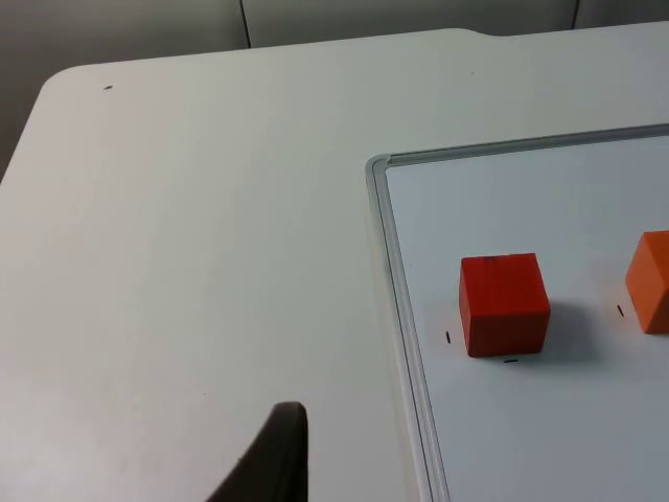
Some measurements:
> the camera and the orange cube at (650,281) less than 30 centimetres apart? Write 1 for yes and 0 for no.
0
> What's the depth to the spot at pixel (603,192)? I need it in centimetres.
About 54.5 centimetres.
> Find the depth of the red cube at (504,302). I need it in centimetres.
About 41.1 centimetres.
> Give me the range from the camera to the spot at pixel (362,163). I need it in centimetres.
It's about 60.4 centimetres away.
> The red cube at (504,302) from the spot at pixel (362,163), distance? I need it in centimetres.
My estimate is 24.1 centimetres.
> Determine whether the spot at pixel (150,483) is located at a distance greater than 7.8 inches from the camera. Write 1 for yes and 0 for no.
1
